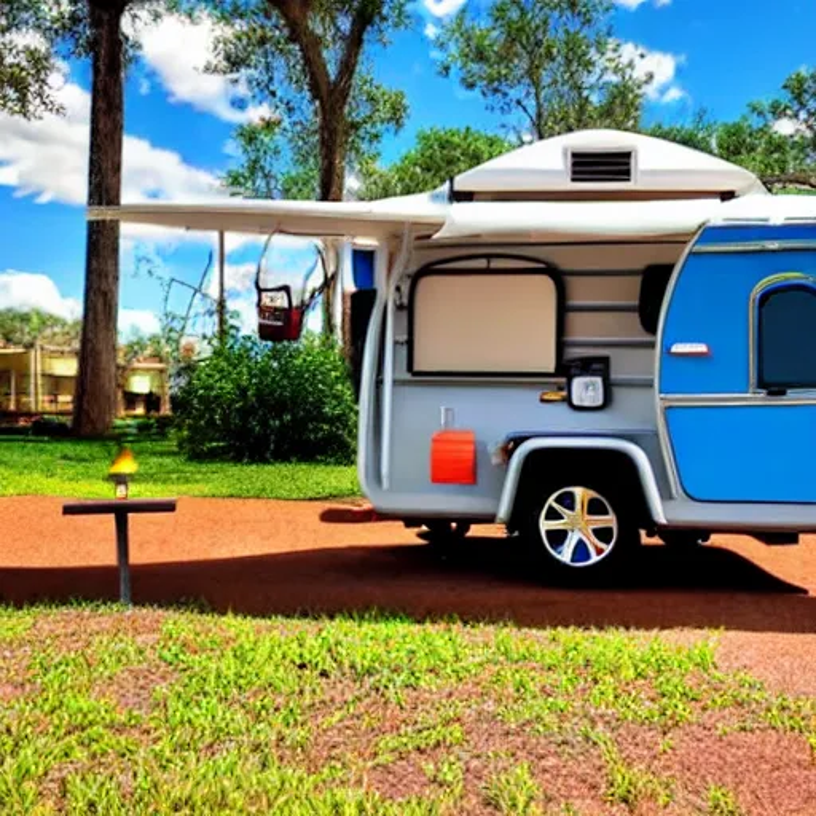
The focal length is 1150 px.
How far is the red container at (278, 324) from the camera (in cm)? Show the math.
Edge pixels: (257, 324), (302, 324)
Physical size ~ 32.9 cm
Size in pixels = 302 - 257 = 45 px
Depth = focal length * physical size / size in pixels = 1150 * 32.9 / 45 = 840.8 cm
